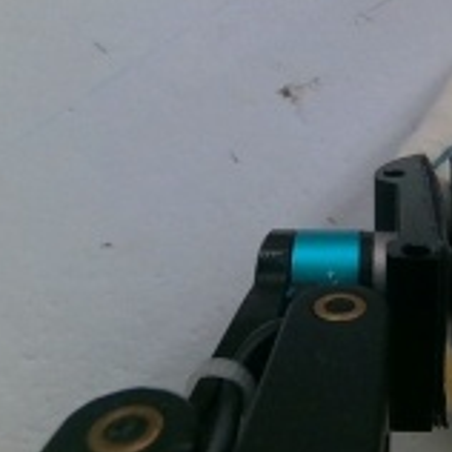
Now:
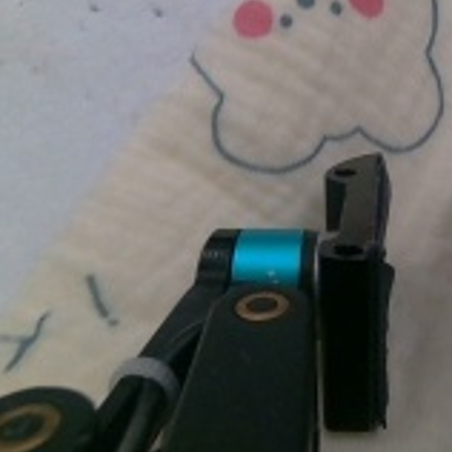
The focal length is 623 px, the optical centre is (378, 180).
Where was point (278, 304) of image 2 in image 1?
on the gripper
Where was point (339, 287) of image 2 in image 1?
on the gripper
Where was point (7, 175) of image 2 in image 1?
out of view
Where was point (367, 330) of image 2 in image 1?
on the gripper
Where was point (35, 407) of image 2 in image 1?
on the gripper
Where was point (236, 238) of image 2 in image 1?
on the gripper
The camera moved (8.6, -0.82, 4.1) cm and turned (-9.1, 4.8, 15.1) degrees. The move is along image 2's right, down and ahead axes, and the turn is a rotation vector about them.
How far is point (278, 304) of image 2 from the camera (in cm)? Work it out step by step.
Match in image 1: it moves with the camera, so can't triangulate
Estimated depth ≈ 7.0 cm
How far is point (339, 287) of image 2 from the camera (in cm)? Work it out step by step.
Match in image 1: it moves with the camera, so can't triangulate
Estimated depth ≈ 7.4 cm
